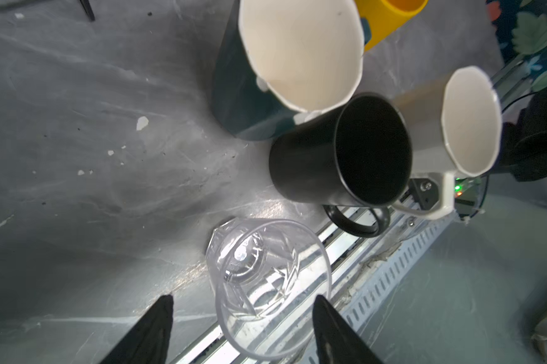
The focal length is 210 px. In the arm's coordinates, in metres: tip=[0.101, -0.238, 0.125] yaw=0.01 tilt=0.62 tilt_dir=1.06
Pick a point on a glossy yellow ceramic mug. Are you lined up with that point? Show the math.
Glossy yellow ceramic mug: pixel (387, 14)
Where the gripper would land, going straight down: (201, 252)
Gap right in the image ≈ 0.125 m
Gap up in the image ≈ 0.179 m
Image right, in the arm's axes = (cos(yaw), sin(yaw)) = (cos(0.01), sin(0.01)) = (1.000, 0.010)
Image up, in the arm's axes = (-sin(yaw), cos(yaw)) = (-0.010, 1.000)
Move = gap right × image right + gap up × image up = 0.125 × (1.000, 0.010) + 0.179 × (-0.010, 1.000) = (0.123, 0.180) m
New position = tip + move = (0.101, -0.238) + (0.123, 0.180) = (0.224, -0.058) m
Length of the move = √(0.123² + 0.180²) = 0.218 m
Lined up (within 0.02 m)? 0.218 ≥ 0.02, so no
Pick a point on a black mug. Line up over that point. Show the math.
Black mug: pixel (312, 175)
Where the gripper would land, going straight down: (201, 252)
Gap right in the image ≈ 0.079 m
Gap up in the image ≈ 0.065 m
Image right, in the arm's axes = (cos(yaw), sin(yaw)) = (cos(0.01), sin(0.01)) = (1.000, 0.010)
Image up, in the arm's axes = (-sin(yaw), cos(yaw)) = (-0.010, 1.000)
Move = gap right × image right + gap up × image up = 0.079 × (1.000, 0.010) + 0.065 × (-0.010, 1.000) = (0.078, 0.066) m
New position = tip + move = (0.101, -0.238) + (0.078, 0.066) = (0.179, -0.172) m
Length of the move = √(0.078² + 0.066²) = 0.102 m
Lined up already (within 0.02 m)? 0.102 ≥ 0.02, so no
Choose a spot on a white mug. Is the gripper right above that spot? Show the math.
White mug: pixel (464, 117)
Where the gripper would land, going straight down: (201, 252)
Gap right in the image ≈ 0.207 m
Gap up in the image ≈ 0.112 m
Image right, in the arm's axes = (cos(yaw), sin(yaw)) = (cos(0.01), sin(0.01)) = (1.000, 0.010)
Image up, in the arm's axes = (-sin(yaw), cos(yaw)) = (-0.010, 1.000)
Move = gap right × image right + gap up × image up = 0.207 × (1.000, 0.010) + 0.112 × (-0.010, 1.000) = (0.206, 0.114) m
New position = tip + move = (0.101, -0.238) + (0.206, 0.114) = (0.307, -0.124) m
Length of the move = √(0.206² + 0.114²) = 0.235 m
Lined up (within 0.02 m)? 0.235 ≥ 0.02, so no
